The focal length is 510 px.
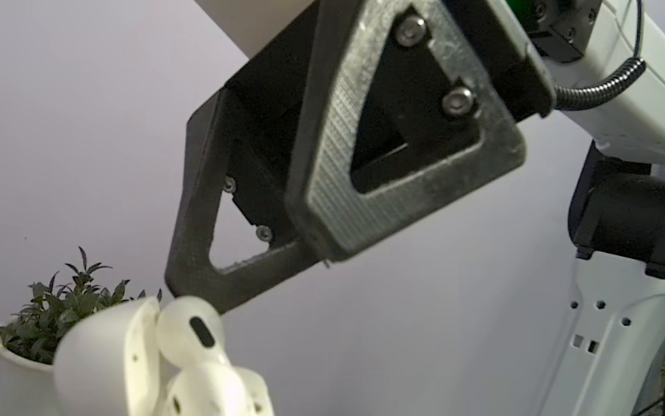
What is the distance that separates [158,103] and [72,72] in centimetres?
12.9

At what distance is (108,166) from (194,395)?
26.50 inches

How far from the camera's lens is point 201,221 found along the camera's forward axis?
13.1 centimetres

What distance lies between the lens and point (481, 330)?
76.3 centimetres

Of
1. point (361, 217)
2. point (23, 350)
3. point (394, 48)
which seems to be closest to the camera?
point (361, 217)

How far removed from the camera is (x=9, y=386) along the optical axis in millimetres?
435

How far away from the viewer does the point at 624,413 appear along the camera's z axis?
0.428 m

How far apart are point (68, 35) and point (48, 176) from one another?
0.188 meters

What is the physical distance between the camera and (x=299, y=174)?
10.0 cm

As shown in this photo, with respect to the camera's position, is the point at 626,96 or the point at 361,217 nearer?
the point at 361,217

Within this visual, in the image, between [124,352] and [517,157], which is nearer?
[124,352]

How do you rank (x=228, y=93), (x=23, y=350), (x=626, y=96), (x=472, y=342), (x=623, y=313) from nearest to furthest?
(x=228, y=93) → (x=626, y=96) → (x=623, y=313) → (x=23, y=350) → (x=472, y=342)

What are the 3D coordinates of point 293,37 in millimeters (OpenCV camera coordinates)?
(-13, -48, 157)

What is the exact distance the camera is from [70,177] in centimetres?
66.6

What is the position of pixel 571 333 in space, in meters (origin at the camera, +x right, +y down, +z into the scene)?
(0.172, 0.090, 0.445)

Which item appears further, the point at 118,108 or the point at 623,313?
the point at 118,108

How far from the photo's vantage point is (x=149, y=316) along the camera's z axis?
84 mm

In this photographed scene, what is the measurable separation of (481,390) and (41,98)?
2.384 feet

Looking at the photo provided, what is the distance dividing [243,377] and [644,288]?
404mm

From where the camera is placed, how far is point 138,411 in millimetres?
75

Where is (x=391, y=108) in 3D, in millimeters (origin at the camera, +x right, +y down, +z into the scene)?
(14, -25, 145)

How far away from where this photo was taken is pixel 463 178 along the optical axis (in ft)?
0.438

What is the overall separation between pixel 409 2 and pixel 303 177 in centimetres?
5.9
